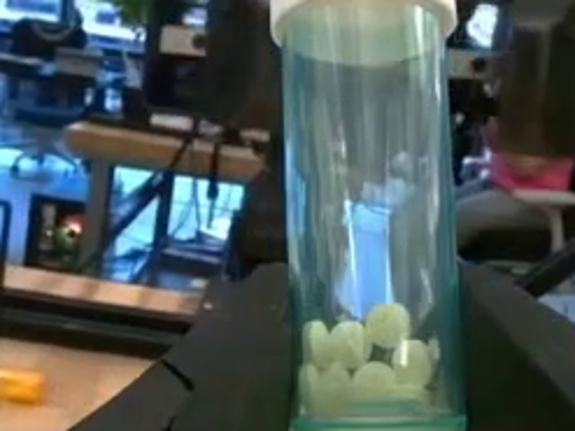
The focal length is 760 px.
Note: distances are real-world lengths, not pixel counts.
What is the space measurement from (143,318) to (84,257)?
1327 mm

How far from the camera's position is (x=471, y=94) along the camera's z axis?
0.267 meters

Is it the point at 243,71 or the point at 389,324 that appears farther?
the point at 243,71

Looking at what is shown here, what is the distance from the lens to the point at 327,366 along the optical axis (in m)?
0.093

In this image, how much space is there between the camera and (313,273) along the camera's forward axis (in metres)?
0.097

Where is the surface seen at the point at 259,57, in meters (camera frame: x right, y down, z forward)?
(-0.009, -0.052, 0.243)

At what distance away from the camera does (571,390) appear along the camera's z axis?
6.8 cm

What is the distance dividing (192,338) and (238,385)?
0.013 m

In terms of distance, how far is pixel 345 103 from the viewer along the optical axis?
3.82 inches

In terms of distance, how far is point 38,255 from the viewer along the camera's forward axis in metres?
2.572

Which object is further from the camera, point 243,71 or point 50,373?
point 50,373

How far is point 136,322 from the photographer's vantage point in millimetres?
725

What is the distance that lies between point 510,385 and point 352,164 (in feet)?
0.110

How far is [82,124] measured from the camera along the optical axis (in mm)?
1960

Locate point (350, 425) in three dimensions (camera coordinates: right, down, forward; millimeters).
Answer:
(7, 25, 91)

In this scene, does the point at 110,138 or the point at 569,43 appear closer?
the point at 569,43

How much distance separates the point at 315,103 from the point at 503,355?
40 mm

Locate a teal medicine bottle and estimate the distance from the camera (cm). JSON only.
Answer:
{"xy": [373, 187], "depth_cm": 9.6}
